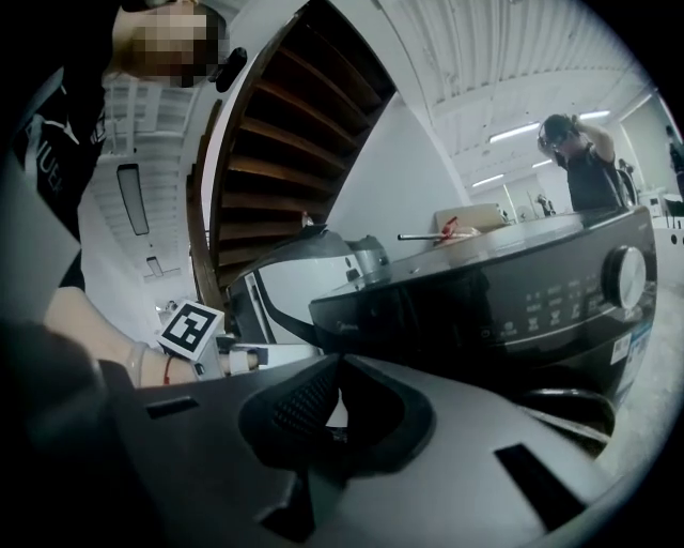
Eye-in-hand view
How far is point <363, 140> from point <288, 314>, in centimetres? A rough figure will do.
188 centimetres
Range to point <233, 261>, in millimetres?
1342 millimetres
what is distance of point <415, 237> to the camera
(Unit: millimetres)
901 millimetres
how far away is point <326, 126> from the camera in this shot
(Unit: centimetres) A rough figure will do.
109 centimetres
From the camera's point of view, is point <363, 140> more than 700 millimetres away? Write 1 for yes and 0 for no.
1
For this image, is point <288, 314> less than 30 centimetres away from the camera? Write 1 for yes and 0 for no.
0
